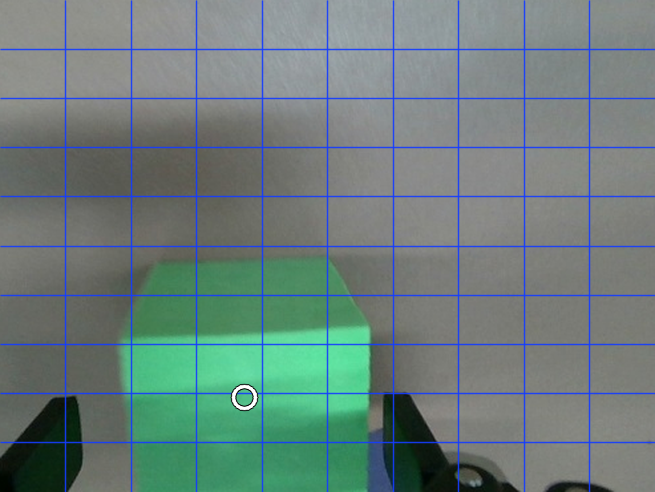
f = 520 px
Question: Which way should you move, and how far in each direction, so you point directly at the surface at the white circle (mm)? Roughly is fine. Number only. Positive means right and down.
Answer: (5, -23)

